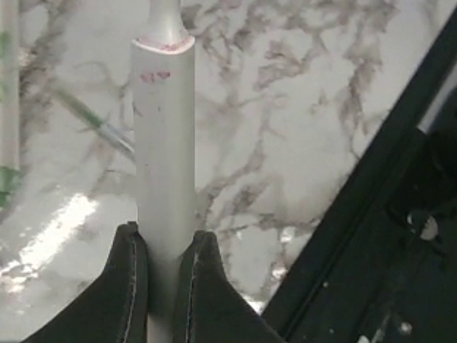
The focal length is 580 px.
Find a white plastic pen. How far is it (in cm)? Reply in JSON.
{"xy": [163, 50], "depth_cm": 10.6}
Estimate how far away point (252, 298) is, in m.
0.44
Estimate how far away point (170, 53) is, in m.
0.11
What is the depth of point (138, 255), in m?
0.12
